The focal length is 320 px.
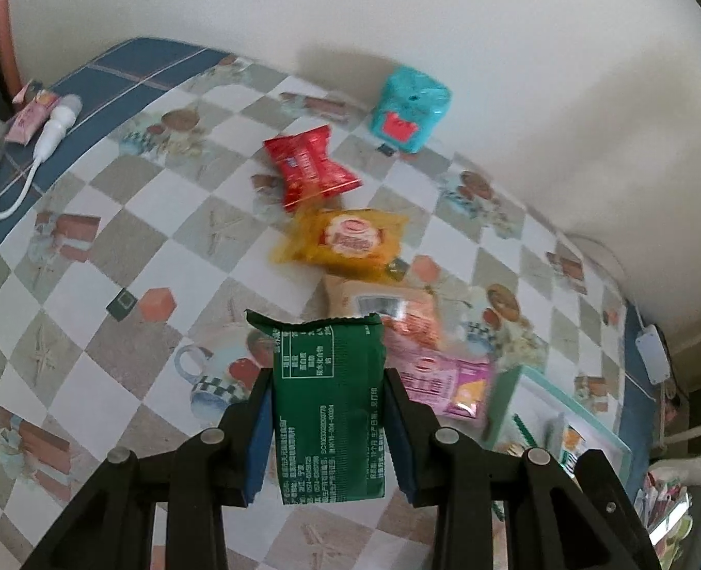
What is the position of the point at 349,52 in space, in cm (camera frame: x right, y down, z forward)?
(0.6, -33.1, 36.4)

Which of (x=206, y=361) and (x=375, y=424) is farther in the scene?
(x=206, y=361)

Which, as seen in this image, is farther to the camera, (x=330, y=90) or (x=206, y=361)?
(x=330, y=90)

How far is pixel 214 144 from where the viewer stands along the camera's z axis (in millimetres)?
302

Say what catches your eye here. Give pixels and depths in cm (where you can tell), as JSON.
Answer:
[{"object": "pink roll packet", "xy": [441, 385], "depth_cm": 22.1}, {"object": "teal toy box", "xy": [410, 112], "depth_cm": 33.0}, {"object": "red packet", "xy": [309, 166], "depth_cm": 27.7}, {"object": "orange packet", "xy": [379, 305]}, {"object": "yellow bread packet", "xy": [348, 243], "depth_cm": 24.6}, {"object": "green snack packet", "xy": [330, 406], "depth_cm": 10.3}]

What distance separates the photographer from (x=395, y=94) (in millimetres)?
316

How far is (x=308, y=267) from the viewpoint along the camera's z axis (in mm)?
271

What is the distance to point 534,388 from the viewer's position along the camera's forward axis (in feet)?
0.910

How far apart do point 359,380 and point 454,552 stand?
0.070 meters

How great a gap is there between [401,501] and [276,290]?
0.659 feet

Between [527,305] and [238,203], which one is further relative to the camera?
[527,305]

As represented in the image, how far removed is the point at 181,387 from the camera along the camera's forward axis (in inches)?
7.76

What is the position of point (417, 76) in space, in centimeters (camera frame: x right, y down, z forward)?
(8.8, -25.9, 32.8)

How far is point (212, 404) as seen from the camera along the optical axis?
20.0cm

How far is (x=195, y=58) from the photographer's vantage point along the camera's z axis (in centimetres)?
37.5

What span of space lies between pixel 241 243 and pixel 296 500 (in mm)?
216

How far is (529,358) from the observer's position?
0.305 meters

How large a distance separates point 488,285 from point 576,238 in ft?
0.881
